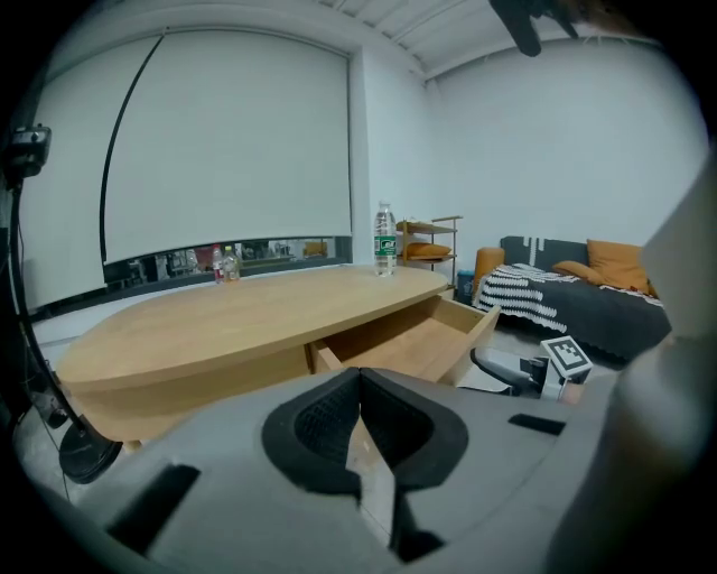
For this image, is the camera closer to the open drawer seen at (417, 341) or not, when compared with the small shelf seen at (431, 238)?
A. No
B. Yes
B.
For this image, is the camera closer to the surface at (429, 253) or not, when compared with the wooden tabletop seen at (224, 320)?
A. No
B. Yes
A.
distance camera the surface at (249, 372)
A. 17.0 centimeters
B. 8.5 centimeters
A.
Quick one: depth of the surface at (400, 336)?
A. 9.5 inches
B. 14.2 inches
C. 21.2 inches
B.
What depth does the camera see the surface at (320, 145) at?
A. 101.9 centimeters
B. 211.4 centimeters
A.
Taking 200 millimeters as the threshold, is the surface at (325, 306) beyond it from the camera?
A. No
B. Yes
B.
